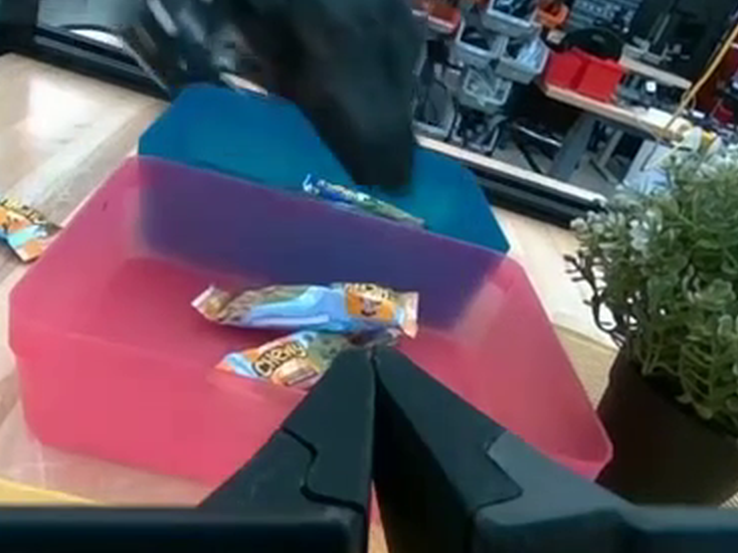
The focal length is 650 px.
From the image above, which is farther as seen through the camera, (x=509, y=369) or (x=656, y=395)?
(x=509, y=369)

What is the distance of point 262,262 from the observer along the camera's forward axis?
42.4 centimetres

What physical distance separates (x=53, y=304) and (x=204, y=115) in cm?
28.7

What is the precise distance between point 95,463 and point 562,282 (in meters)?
0.466

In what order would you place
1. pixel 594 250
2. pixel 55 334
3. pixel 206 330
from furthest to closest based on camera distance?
1. pixel 206 330
2. pixel 594 250
3. pixel 55 334

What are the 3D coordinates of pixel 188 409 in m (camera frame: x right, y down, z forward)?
(-0.072, 0.052, 0.253)

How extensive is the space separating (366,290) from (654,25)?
12.708 ft

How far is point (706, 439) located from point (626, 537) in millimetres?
310

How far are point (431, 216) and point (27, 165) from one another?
1.100 feet

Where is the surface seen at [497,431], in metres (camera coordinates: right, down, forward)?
(0.014, 0.018, 0.076)

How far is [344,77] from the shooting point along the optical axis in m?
0.249

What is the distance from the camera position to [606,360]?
1.692 feet

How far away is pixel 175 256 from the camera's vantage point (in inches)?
16.38

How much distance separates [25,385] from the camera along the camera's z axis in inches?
9.82

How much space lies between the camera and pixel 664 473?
0.333m

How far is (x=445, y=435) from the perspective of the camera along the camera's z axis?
0.245 feet

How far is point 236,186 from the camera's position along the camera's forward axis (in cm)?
39.6

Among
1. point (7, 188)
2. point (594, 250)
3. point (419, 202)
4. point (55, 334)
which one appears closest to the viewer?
point (55, 334)

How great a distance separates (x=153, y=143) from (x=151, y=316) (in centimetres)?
14.8

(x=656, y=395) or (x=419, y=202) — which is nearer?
(x=656, y=395)

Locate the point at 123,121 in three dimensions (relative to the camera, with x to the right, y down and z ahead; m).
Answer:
(-0.234, -0.148, 0.598)

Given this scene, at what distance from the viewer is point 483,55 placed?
2.146m

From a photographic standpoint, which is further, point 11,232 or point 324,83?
point 11,232
